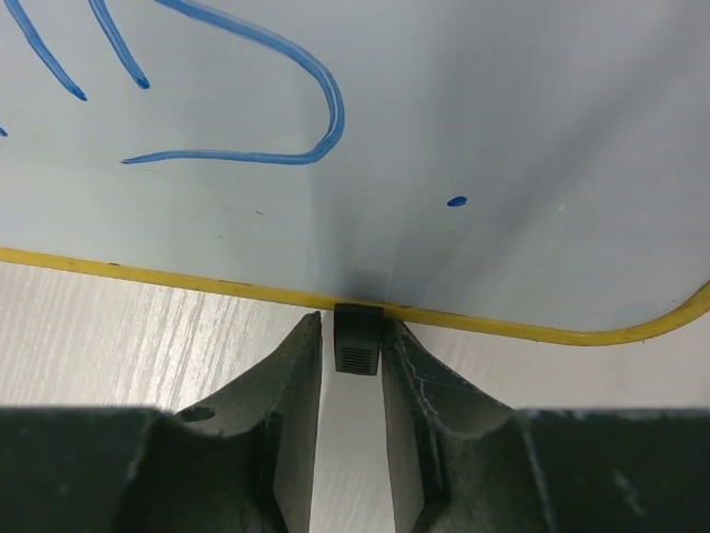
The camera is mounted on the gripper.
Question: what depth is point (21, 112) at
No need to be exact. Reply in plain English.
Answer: The picture puts point (21, 112) at a depth of 9 cm.

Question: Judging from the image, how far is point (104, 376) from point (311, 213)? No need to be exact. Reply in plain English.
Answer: distance from point (104, 376) to point (311, 213) is roughly 11 cm

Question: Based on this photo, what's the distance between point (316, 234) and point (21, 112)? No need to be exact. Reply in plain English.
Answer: The straight-line distance between point (316, 234) and point (21, 112) is 6 cm.

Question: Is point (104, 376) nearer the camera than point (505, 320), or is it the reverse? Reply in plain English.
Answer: In this photo, of point (104, 376) and point (505, 320), the one closer to the camera is point (505, 320).

